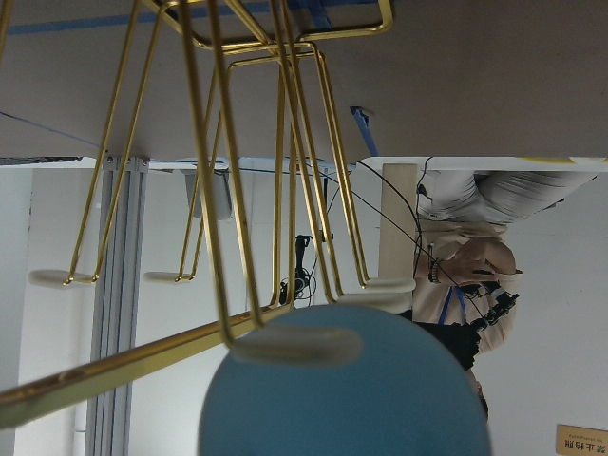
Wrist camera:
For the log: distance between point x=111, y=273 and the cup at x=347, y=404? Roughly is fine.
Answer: 63 centimetres
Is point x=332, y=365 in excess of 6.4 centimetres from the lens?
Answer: Yes
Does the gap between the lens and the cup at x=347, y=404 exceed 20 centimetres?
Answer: No
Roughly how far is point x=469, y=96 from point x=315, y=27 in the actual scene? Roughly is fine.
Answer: 17 centimetres
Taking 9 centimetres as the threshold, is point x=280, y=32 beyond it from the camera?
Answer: Yes
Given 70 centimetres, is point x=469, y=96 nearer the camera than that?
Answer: Yes
